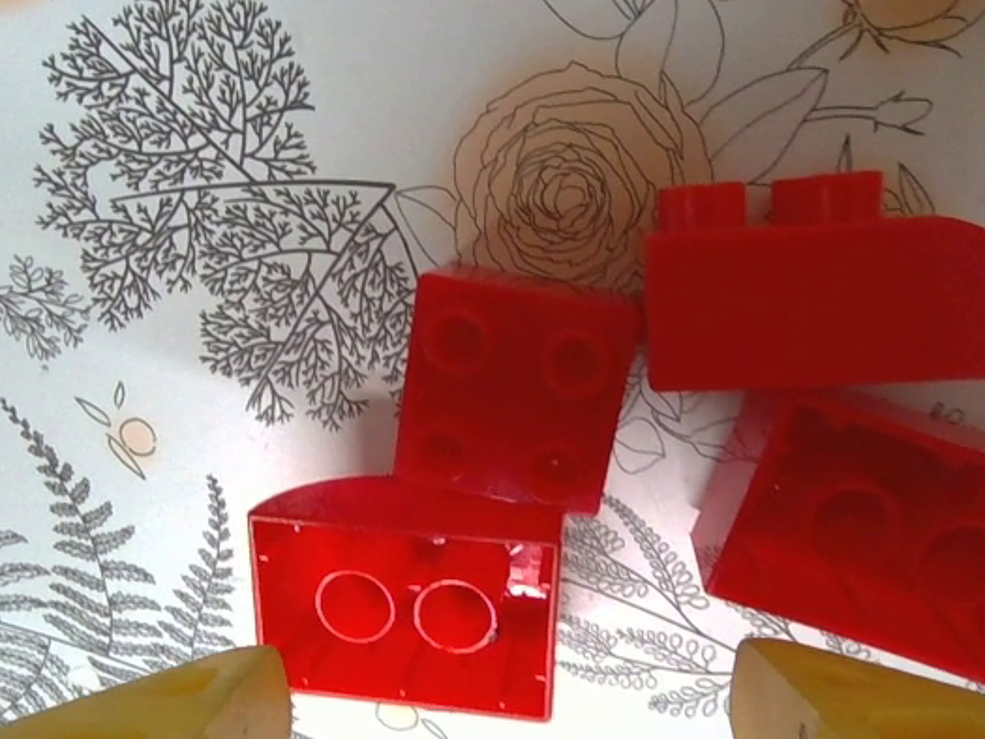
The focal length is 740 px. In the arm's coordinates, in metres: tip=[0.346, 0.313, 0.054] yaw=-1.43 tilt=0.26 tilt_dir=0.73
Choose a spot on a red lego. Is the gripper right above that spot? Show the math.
Red lego: at (402, 593)
Going straight down, the gripper lands at: (526, 603)
Error right in the picture: about -0.019 m
Error up in the picture: about 0.001 m
Picture right, in the arm's axes = (cos(yaw), sin(yaw)) = (cos(-1.43), sin(-1.43)) = (0.140, -0.990)
Picture up, in the arm's axes = (-sin(yaw), cos(yaw)) = (0.990, 0.140)
Move = error right * picture right + error up * picture up = -0.019 * (0.140, -0.990) + 0.001 * (0.990, 0.140) = (-0.002, 0.019) m
Goal = tip + move = (0.346, 0.313) + (-0.002, 0.019) = (0.344, 0.332) m
Distance to move = sqrt((-0.002)^2 + 0.019^2) = 0.019 m
Lined up (within 0.02 m)? 0.019 < 0.02, so yes
